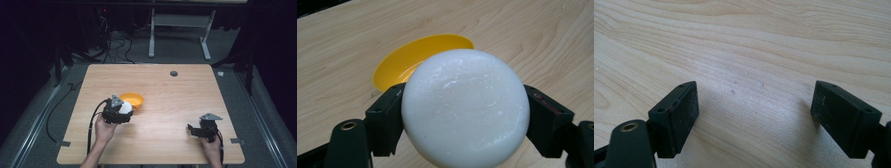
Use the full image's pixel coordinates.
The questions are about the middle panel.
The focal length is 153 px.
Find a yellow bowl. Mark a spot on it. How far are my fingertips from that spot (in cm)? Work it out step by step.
Where the fingertips would meet: at (458, 94), depth: about 11.4 cm
Yellow bowl: at (413, 59), depth: about 20.4 cm
Ahead = object depth - fingertip depth = 20.4 - 11.4 = 9.0 cm
Right of the fingertips: about -5.3 cm
Down from the fingertips: about -4.0 cm
Straight-line distance = sqrt(ahead^2 + right^2 + down^2) = sqrt(9.0^2 + (-5.3)^2 + (-4.0)^2) = 11.2 cm
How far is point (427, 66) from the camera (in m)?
0.082
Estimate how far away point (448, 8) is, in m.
0.328
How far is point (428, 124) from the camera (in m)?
0.071
